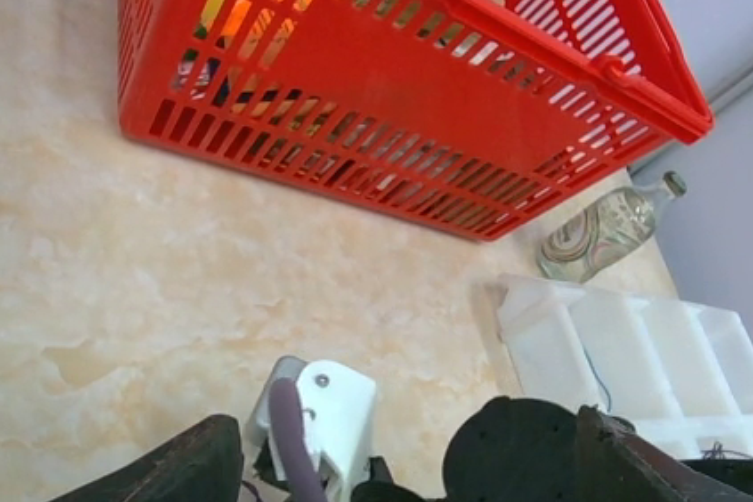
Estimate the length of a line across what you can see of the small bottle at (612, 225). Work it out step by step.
Real span ≈ 6.3 cm
Edges: (595, 201), (631, 252)
Span in the image = √((631 - 595)² + (252 - 201)²) = 62 px
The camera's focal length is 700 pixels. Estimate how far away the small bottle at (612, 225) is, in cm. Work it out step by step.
Distance from the camera = focal length × real span / span in the image = 700 × 6.3 / 62 = 71.1 cm
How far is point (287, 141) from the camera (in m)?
0.52
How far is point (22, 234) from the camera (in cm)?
42.3
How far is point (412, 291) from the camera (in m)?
0.62
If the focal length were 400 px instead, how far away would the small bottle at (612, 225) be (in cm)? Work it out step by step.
Distance from the camera = focal length × real span / span in the image = 400 × 6.3 / 62 = 40.6 cm
